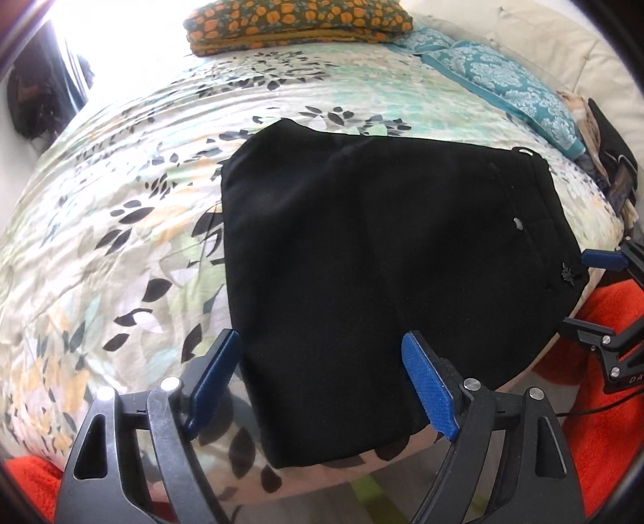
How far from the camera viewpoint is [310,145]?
0.191m

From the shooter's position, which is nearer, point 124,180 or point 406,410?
point 406,410

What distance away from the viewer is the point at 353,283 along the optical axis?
141 mm

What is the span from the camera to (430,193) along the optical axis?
165 mm

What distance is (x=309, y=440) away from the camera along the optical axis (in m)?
0.104

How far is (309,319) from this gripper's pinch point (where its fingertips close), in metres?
0.009

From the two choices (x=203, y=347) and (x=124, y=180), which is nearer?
(x=203, y=347)

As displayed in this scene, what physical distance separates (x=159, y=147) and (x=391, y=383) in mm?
403

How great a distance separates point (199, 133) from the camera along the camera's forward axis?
30.1 cm

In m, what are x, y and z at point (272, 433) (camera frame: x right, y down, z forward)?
(-0.024, 0.086, 0.106)

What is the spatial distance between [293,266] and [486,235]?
141mm

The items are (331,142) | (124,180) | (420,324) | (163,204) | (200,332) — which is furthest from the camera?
(124,180)

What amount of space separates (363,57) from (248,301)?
85.2cm

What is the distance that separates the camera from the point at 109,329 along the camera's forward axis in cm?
14.8

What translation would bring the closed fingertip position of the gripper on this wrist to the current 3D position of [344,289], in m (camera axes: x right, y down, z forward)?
(0.015, -0.022, 0.009)

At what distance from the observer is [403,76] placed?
502 mm

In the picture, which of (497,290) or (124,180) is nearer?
(497,290)

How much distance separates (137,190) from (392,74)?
0.657 meters

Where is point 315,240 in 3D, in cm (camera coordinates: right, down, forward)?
(-0.2, -1.7, 15.2)

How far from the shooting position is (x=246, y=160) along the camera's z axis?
0.602 feet

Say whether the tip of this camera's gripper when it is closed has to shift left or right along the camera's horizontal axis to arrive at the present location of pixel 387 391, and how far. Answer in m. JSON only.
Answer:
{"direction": "right", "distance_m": 0.037}

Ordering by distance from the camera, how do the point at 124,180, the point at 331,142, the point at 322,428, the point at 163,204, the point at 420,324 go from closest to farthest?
1. the point at 322,428
2. the point at 420,324
3. the point at 331,142
4. the point at 163,204
5. the point at 124,180

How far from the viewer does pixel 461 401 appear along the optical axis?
64mm

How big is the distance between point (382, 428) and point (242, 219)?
0.502 ft

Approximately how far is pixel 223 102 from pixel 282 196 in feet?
1.172

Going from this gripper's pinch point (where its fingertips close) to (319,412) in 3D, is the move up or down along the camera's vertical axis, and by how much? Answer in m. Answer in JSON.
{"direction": "down", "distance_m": 0.038}

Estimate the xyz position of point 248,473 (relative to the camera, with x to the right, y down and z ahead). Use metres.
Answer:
(-0.044, 0.130, 0.112)
